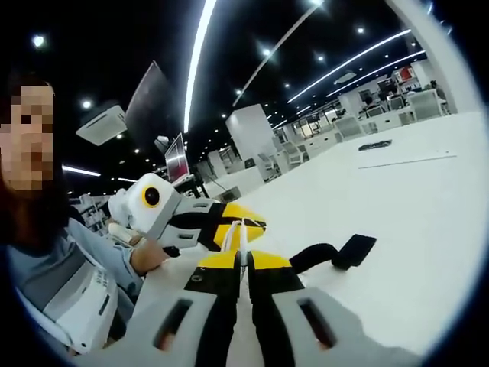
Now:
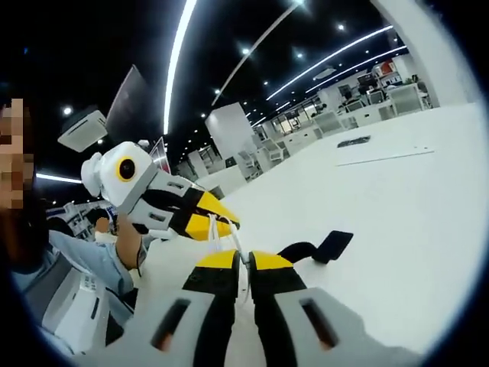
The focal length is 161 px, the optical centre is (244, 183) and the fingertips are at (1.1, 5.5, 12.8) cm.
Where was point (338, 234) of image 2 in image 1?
[360, 238]
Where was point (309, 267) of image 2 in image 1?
[329, 272]
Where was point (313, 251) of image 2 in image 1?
[334, 254]
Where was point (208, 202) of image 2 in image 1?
[232, 210]
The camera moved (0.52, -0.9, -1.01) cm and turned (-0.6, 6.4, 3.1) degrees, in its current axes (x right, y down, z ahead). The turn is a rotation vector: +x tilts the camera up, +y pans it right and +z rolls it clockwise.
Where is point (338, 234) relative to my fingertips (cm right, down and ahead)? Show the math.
In image 1: (360, 238)
Lens distortion: too large to triangulate
Depth by eye ≈ 17.7 cm
Right of the camera ≈ 12.2 cm
Down from the camera ≈ 6.7 cm
Offset = (right, down, depth) - fingertips = (12.2, 6.7, 17.7) - (1.1, 5.5, 12.8) = (11.1, 1.2, 4.9) cm
Between the fingers? no
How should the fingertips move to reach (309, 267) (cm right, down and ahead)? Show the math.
In image 1: (329, 272)
Lens distortion: too large to triangulate
Depth by eye ≈ 15.7 cm
Right of the camera ≈ 7.6 cm
Down from the camera ≈ 9.7 cm
Offset = (right, down, depth) - fingertips = (7.6, 9.7, 15.7) - (1.1, 5.5, 12.8) = (6.5, 4.2, 2.9) cm
Between the fingers? no
